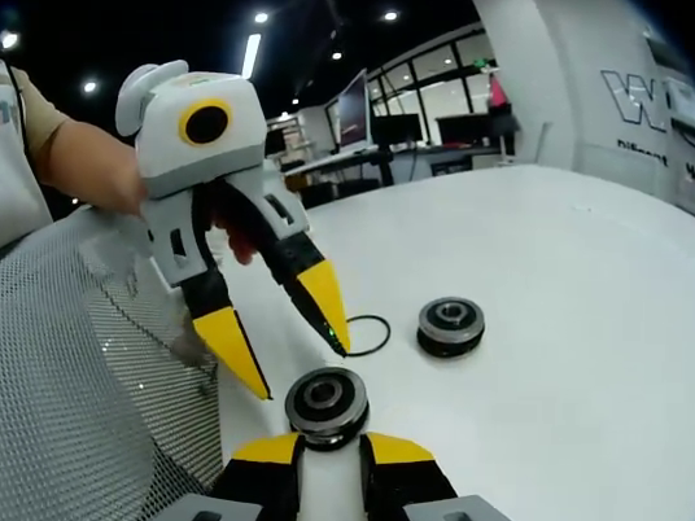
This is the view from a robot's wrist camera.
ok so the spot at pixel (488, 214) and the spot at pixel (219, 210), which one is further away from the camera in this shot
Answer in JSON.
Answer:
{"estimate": "spot at pixel (488, 214)"}
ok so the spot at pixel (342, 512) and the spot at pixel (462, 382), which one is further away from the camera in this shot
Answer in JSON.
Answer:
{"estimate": "spot at pixel (462, 382)"}
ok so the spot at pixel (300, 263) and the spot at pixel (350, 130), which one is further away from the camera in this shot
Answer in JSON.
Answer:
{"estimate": "spot at pixel (350, 130)"}
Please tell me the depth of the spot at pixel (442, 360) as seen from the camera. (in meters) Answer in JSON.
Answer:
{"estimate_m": 0.149}
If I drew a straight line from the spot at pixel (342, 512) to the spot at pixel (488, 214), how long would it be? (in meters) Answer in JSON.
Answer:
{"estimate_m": 0.410}
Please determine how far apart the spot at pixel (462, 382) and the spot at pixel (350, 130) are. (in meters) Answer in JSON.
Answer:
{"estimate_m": 0.852}
